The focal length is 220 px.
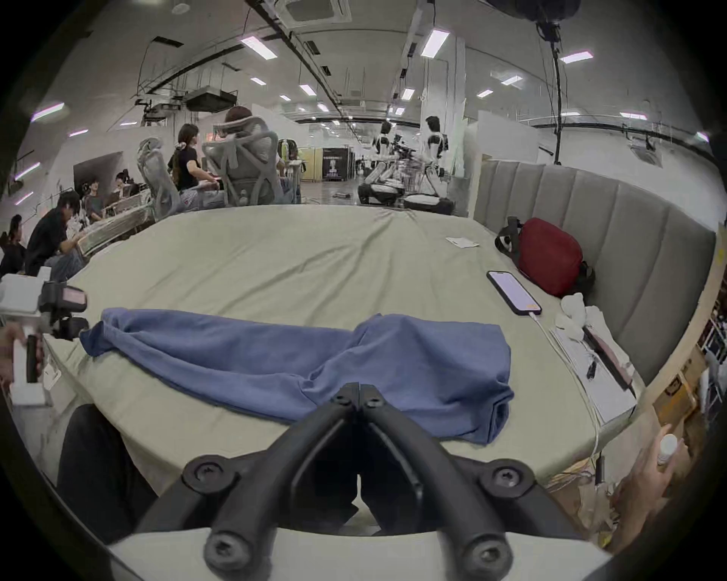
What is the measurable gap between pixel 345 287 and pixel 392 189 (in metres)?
3.681

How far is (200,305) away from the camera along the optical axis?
0.312 m

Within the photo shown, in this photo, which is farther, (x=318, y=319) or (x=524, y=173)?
(x=524, y=173)

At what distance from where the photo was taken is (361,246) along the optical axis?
0.563m

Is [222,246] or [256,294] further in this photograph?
[222,246]

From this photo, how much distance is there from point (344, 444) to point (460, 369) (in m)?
0.140

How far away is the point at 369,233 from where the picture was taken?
66.4 centimetres

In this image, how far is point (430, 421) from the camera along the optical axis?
0.171m

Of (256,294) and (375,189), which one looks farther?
(375,189)

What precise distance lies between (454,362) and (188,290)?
47.5 centimetres

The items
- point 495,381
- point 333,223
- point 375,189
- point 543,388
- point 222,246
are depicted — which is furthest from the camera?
point 375,189

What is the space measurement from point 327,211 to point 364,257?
515 mm

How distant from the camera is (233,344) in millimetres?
211

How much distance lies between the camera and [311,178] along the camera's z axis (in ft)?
20.189

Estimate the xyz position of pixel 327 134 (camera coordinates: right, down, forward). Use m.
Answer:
(-1.213, -5.193, 5.912)

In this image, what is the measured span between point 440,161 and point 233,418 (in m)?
3.353

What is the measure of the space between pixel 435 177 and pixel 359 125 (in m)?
5.006

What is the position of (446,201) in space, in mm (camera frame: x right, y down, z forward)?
(1136, -1225, 2661)

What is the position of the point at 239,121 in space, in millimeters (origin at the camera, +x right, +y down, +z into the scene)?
(-673, -921, 801)

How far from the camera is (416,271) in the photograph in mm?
467

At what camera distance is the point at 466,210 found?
281.2 cm

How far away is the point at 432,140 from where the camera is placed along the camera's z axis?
229.5 centimetres

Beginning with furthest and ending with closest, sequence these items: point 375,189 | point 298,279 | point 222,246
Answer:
point 375,189 → point 222,246 → point 298,279
